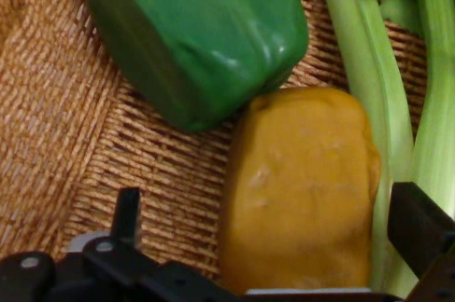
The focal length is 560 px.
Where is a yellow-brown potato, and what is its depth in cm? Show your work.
Position in the image: (302, 185)
Edge pixels: (224, 185), (375, 197)
Size in pixels = √((375 − 224)² + (197 − 185)²) = 151 px
Physical size ≈ 5.0 cm
Distance from the camera = focal length × physical size / size in pixels = 560 × 5.0 / 151 = 18.5 cm
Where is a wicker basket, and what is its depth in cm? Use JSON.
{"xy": [13, 121], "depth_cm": 21.3}
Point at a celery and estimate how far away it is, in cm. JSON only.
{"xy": [376, 74], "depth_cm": 23.9}
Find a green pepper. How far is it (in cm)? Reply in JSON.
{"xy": [199, 13], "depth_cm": 19.5}
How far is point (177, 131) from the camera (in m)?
0.244
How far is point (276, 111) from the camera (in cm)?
20.1
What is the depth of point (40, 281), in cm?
12.2
